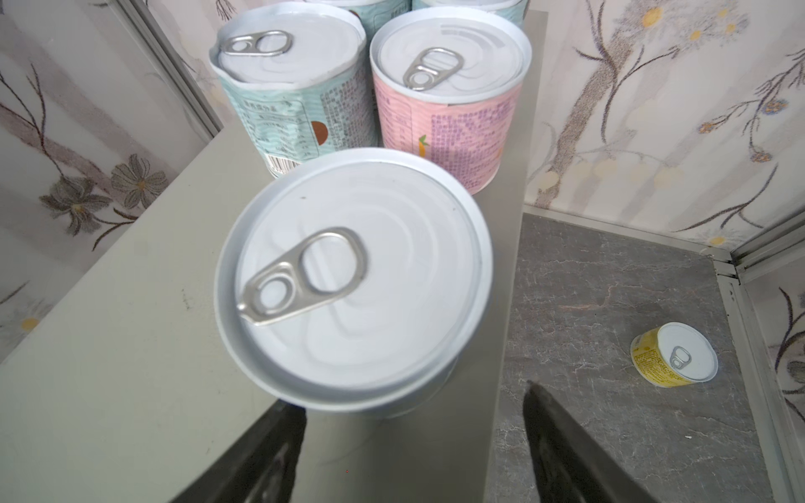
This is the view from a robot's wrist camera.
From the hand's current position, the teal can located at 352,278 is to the left.
